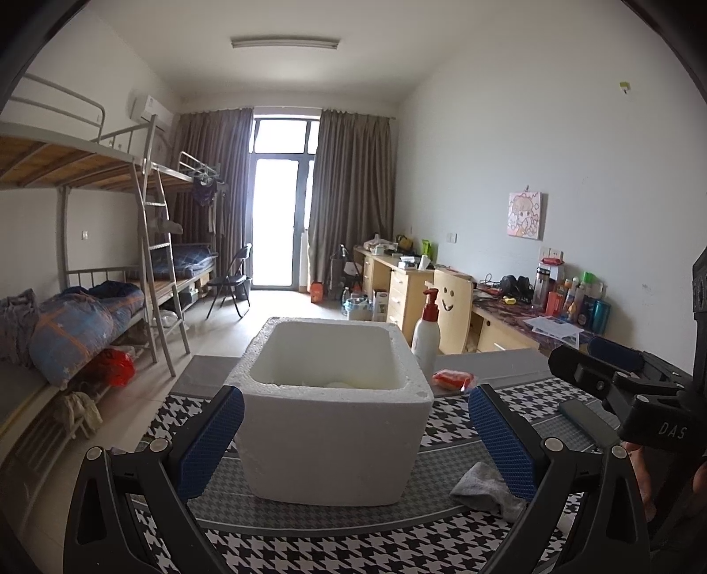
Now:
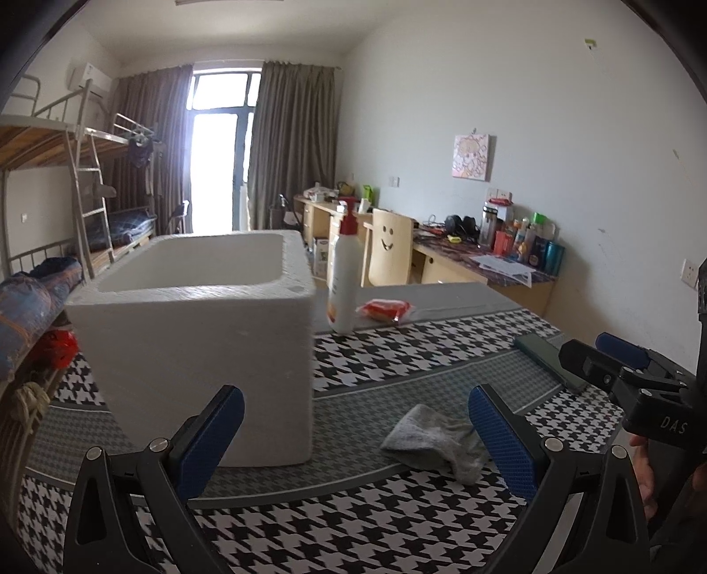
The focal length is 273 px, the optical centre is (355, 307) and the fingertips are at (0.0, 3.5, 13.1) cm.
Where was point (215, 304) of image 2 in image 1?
[370, 405]
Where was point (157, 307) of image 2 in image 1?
[321, 404]
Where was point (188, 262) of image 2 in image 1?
[307, 347]
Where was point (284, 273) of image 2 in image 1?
[407, 378]
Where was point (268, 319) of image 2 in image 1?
[401, 414]
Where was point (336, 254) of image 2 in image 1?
[417, 336]
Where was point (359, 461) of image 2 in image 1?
[433, 503]
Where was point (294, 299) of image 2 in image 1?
[422, 403]
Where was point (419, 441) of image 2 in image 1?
[479, 489]
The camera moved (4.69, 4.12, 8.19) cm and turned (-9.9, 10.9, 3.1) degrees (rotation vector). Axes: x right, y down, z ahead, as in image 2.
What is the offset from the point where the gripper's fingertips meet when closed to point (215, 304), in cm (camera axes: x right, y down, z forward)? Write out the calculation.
Same point in image 1: (370, 405)
Lens distortion: too large to triangulate
Estimated depth: about 12.4 cm
Right of the camera: about -7.0 cm
Down from the camera: about -0.1 cm
From the fingertips = (right, down, depth) - fingertips = (-7.0, -0.1, 12.4) - (0.0, 3.5, 13.1) = (-7.0, -3.6, -0.7) cm
Would the fingertips close on that exact spot? no
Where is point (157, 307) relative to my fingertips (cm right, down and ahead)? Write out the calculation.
Same point in image 1: (321, 404)
Lens distortion: too large to triangulate
Estimated depth: about 11.5 cm
Right of the camera: about -10.4 cm
Down from the camera: about 0.0 cm
From the fingertips = (right, down, depth) - fingertips = (-10.4, 0.0, 11.5) - (0.0, 3.5, 13.1) = (-10.4, -3.5, -1.6) cm
Would the fingertips close on that exact spot? no
